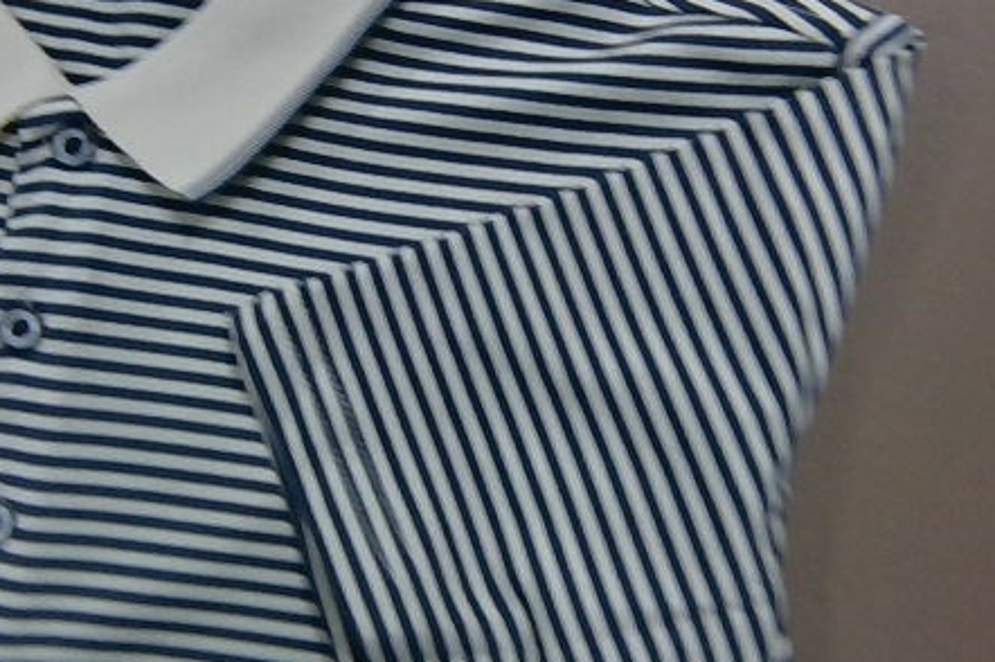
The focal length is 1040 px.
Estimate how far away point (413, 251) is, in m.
0.267
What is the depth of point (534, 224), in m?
0.268
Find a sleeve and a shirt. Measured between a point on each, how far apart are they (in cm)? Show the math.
Sleeve: pixel (536, 413), depth ≈ 25.9 cm
Shirt: pixel (280, 264), depth ≈ 26.8 cm
Gap across the image ≈ 7.5 cm
Depth gap = 26.8 - 25.9 = 0.9 cm
Total distance = √(gap across the image² + depth gap²) = √(7.5² + 0.9²) = 7.6 cm
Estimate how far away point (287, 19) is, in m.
0.277
